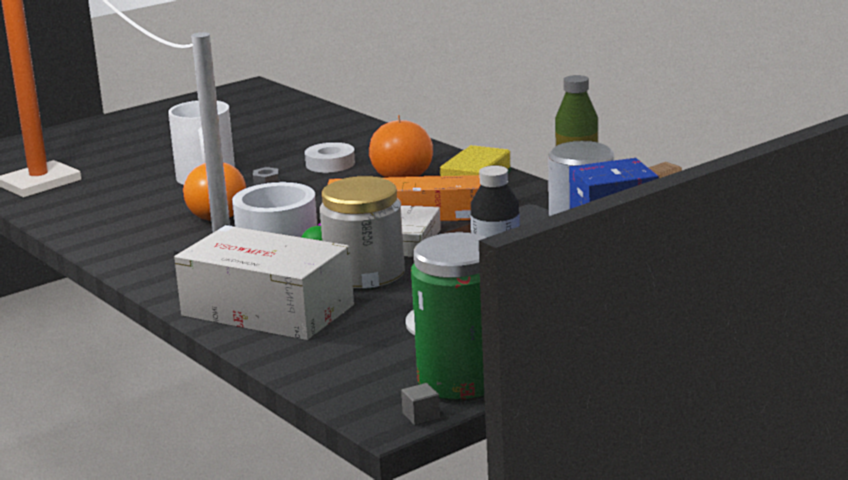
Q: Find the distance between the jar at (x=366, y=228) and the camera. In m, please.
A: 1.66
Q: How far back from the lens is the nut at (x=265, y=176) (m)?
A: 2.01
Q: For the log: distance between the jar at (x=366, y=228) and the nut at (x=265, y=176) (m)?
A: 0.38
